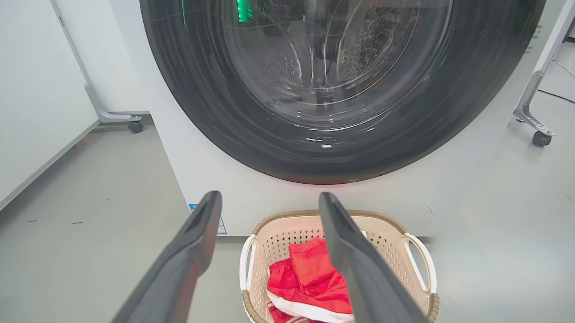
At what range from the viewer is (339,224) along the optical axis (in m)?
0.081

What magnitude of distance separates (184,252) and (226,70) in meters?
0.344

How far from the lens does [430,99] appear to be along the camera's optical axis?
34.9cm

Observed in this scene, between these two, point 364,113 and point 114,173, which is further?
point 114,173

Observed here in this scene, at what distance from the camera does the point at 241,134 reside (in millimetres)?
386

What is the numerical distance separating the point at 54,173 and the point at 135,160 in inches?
12.31

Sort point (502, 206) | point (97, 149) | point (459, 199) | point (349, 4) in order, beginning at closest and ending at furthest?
point (349, 4), point (459, 199), point (502, 206), point (97, 149)

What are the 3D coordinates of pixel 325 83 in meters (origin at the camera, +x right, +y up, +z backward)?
(0.061, 0.125, -0.409)

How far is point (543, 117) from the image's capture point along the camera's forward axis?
114.1cm

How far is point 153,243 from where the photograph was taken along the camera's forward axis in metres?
0.602

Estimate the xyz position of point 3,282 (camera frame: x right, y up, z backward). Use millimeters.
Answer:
(-690, -291, -508)

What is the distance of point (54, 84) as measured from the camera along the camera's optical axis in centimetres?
86.5

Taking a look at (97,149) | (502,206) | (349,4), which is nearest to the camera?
(349,4)

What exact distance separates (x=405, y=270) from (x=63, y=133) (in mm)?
1211

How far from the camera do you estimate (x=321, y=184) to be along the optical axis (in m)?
0.435

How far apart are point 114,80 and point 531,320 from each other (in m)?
1.516

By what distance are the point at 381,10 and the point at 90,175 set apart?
3.406 feet

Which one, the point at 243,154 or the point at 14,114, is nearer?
the point at 243,154

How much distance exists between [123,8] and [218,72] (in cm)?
14.7

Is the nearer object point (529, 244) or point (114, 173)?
point (529, 244)

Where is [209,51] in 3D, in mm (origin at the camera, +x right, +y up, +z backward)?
(-110, 155, -348)

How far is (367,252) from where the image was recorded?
71 millimetres

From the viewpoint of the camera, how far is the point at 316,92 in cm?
41.6
